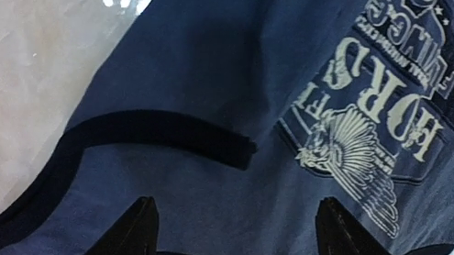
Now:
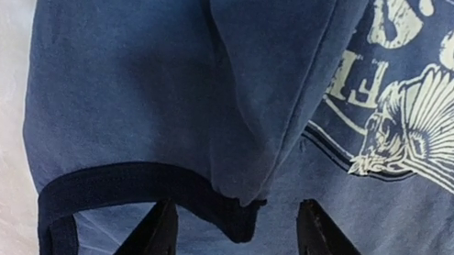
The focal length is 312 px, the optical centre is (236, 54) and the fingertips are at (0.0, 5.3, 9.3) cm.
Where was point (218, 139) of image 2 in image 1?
[232, 104]
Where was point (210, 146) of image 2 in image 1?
[225, 107]
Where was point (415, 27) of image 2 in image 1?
[347, 81]
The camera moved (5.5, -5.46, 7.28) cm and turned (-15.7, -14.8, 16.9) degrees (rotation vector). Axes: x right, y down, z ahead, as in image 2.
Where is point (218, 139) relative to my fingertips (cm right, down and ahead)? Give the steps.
In image 1: (232, 104)
Lens distortion: small
Corrected for the turn = (232, 104) rotated by (15.7, 14.8, -16.9) degrees = (316, 6)
Shift in y = 6 − 139 = -133 px
Pixels from centre = 6 − 54 = -48 px
Depth = (focal length × move down − pixels from centre × move ahead) / shift = (312 × (-5.46) − (-48) × 7.28) / (-133) = (-1703.52 − (-349.44)) / (-133) = -1354.08 / (-133) = 10.2 cm
Right of the camera = (x − centre x) × depth / focal length = (218 − 236) × 10.2 / 312 = -0.6 cm
Down from the camera = (y − centre y) × depth / focal length = (139 − 54) × 10.2 / 312 = 2.8 cm
From the fingertips = (right, down, depth) − fingertips = (-0.6, 2.8, 10.2) − (0.0, 5.3, 9.3) = (-0.6, -2.5, 0.9) cm
Between the fingers? no
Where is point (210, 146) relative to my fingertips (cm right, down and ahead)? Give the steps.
In image 1: (225, 107)
Lens distortion: small
Corrected for the turn = (225, 107) rotated by (15.7, 14.8, -16.9) degrees = (309, 11)
Shift in y = 11 − 146 = -135 px
Pixels from centre = 11 − 54 = -43 px
Depth = (focal length × move down − pixels from centre × move ahead) / shift = (312 × (-5.46) − (-43) × 7.28) / (-135) = (-1703.52 − (-313.04)) / (-135) = -1390.48 / (-135) = 10.3 cm
Right of the camera = (x − centre x) × depth / focal length = (210 − 236) × 10.3 / 312 = -0.9 cm
Down from the camera = (y − centre y) × depth / focal length = (146 − 54) × 10.3 / 312 = 3.0 cm
From the fingertips = (right, down, depth) − fingertips = (-0.9, 3.0, 10.3) − (0.0, 5.3, 9.3) = (-0.9, -2.3, 1.0) cm
Between the fingers? no
